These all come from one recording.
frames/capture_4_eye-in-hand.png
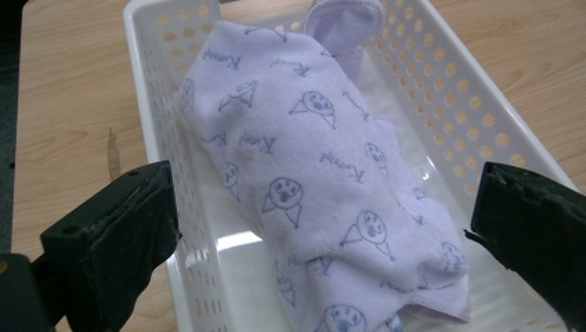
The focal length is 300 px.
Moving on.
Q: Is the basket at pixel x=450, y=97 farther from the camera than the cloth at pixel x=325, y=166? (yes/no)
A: yes
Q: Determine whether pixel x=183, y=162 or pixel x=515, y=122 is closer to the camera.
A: pixel x=515, y=122
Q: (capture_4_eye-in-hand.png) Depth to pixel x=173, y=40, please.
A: 9.2 in
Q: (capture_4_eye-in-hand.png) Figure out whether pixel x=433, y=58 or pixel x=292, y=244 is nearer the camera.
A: pixel x=292, y=244
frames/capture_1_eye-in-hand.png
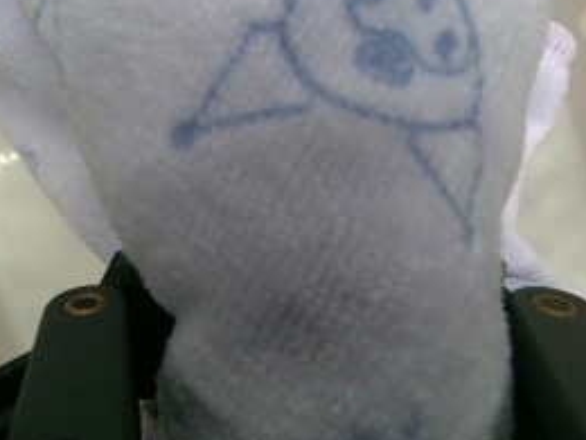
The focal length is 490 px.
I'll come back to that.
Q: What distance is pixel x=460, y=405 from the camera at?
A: 2.5 in
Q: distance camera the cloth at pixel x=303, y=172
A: 2.2 in
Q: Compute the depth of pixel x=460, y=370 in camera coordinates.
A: 2.5 in
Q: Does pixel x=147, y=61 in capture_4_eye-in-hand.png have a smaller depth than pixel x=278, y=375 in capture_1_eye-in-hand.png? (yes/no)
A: no
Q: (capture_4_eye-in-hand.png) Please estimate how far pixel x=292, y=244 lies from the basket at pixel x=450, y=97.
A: 6.2 in
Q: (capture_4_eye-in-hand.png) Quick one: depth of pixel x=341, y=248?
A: 5.9 in
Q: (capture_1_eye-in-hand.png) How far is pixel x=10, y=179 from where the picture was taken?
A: 5.7 in
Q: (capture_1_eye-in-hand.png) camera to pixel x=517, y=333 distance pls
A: 2.9 in
